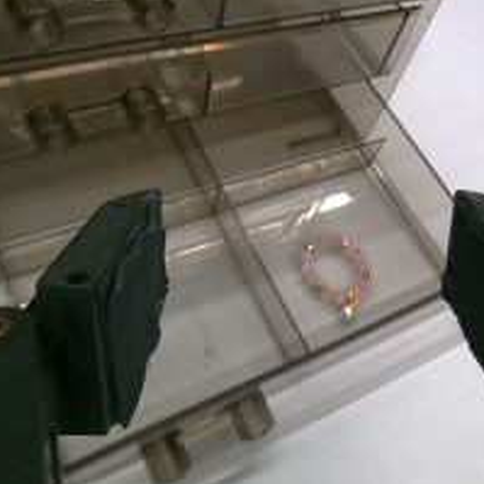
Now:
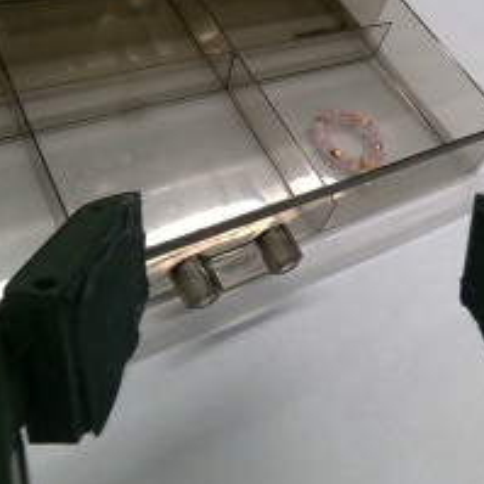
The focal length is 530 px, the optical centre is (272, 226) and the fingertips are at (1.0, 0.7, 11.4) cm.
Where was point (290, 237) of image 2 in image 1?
[264, 404]
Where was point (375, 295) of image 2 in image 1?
[354, 447]
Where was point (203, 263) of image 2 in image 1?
[173, 444]
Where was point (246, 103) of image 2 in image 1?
[232, 229]
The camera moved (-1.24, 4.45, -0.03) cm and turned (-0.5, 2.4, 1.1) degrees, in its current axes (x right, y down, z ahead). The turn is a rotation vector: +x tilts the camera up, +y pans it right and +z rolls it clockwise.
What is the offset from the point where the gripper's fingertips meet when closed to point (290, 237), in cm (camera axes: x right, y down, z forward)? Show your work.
Same point in image 1: (264, 404)
Lens distortion: small
Corrected for the turn = (264, 404) rotated by (0.5, -2.4, -1.1) degrees = (245, 399)
Parallax in y = 399 - 237 = 162 px
Pixels from centre = 399 - 226 = 173 px
Depth = (focal length * move down - pixels from centre * move ahead) / parallax = (530 * 4.45 - 173 * (-0.03)) / 162 = (2358.5 - (-5.19)) / 162 = 2363.69 / 162 = 14.6 cm
Right of the camera = (x - centre x) * depth / focal length = (290 - 272) * 14.6 / 530 = 0.5 cm
Down from the camera = (y - centre y) * depth / focal length = (237 - 226) * 14.6 / 530 = 0.3 cm
From the fingertips = (right, down, depth) - fingertips = (0.5, 0.3, 14.6) - (1.0, 0.7, 11.4) = (-0.5, -0.4, 3.2) cm
Between the fingers? no
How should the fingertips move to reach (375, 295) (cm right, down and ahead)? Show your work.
Same point in image 1: (354, 447)
Lens distortion: small
Corrected for the turn = (354, 447) rotated by (0.5, -2.4, -1.1) degrees = (335, 439)
Parallax in y = 439 - 295 = 144 px
Pixels from centre = 439 - 226 = 213 px
Depth = (focal length * move down - pixels from centre * move ahead) / parallax = (530 * 4.45 - 213 * (-0.03)) / 144 = (2358.5 - (-6.39)) / 144 = 2364.89 / 144 = 16.4 cm
Right of the camera = (x - centre x) * depth / focal length = (375 - 272) * 16.4 / 530 = 3.2 cm
Down from the camera = (y - centre y) * depth / focal length = (295 - 226) * 16.4 / 530 = 2.1 cm
From the fingertips = (right, down, depth) - fingertips = (3.2, 2.1, 16.4) - (1.0, 0.7, 11.4) = (2.2, 1.4, 5.0) cm
Between the fingers? no
